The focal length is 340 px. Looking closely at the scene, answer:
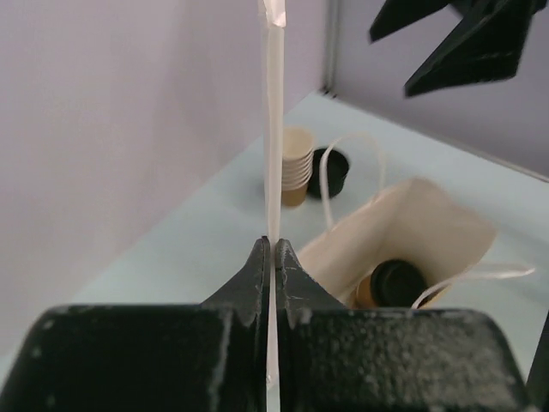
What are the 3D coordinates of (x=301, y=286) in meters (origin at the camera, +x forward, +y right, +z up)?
(0.093, 0.007, -0.021)

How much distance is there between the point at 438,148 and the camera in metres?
0.823

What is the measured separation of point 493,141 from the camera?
819 millimetres

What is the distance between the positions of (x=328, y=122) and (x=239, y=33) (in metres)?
0.344

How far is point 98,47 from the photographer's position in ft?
1.512

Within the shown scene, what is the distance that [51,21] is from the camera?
405 millimetres

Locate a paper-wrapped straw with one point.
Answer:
(273, 130)

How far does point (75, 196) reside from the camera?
1.769 ft

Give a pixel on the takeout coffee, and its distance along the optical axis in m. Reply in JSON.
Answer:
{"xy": [399, 281], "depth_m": 0.487}

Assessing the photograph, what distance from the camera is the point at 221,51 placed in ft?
2.104

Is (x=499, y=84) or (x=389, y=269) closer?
(x=389, y=269)

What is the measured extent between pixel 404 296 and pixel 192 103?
50.6 cm

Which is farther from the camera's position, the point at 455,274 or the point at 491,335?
the point at 455,274

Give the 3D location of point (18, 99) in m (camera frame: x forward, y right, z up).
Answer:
(0.415, -0.324, 0.136)

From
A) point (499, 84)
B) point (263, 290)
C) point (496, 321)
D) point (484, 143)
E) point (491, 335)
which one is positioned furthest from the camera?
point (484, 143)

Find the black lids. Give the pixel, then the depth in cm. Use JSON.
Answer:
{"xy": [330, 170], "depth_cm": 72.2}

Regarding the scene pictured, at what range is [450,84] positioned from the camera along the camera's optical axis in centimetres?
27.5

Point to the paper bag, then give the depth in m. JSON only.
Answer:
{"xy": [413, 223], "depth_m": 0.467}

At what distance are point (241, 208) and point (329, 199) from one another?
0.196 metres

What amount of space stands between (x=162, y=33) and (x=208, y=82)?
0.139 metres

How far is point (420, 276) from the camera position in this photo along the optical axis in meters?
0.498
